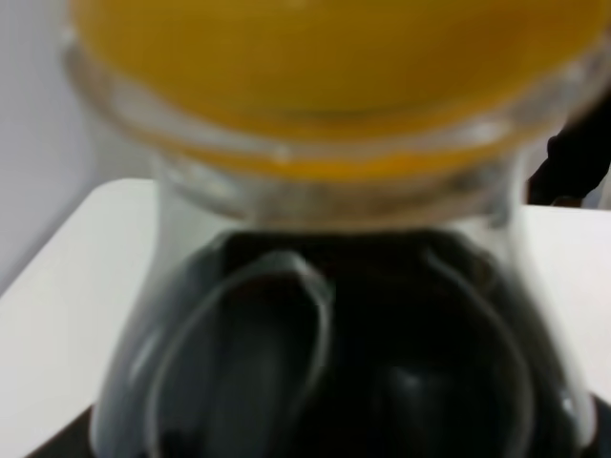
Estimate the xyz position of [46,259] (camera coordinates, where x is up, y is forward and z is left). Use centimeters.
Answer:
(-1.7, 38.2, 17.3)

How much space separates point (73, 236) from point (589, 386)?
0.333 m

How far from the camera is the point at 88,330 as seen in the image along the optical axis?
336mm

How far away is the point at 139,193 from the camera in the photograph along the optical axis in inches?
17.28

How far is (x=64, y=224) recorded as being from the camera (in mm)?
409

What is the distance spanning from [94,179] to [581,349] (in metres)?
0.367

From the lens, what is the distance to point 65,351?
32.4cm

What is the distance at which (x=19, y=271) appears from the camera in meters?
0.378

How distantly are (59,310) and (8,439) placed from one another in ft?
0.277

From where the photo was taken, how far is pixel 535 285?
0.369m

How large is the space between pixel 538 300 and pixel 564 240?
69mm

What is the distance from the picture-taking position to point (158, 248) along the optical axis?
0.389 meters

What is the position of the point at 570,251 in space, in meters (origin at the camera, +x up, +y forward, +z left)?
(-0.013, 0.397, -0.176)

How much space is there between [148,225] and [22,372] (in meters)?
0.131

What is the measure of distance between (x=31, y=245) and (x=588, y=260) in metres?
0.378

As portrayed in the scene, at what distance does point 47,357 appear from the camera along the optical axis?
32.2 centimetres

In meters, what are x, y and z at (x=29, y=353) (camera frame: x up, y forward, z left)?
(-0.067, 0.324, 0.156)

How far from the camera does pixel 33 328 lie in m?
0.337
